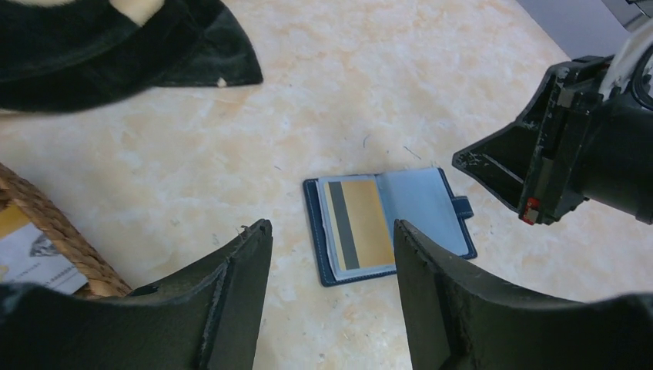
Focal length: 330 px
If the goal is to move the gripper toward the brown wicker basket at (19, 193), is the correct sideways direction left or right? left
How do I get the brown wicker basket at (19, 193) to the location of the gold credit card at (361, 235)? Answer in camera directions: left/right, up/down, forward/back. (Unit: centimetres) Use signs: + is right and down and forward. [22.7, 4.1, 9.5]
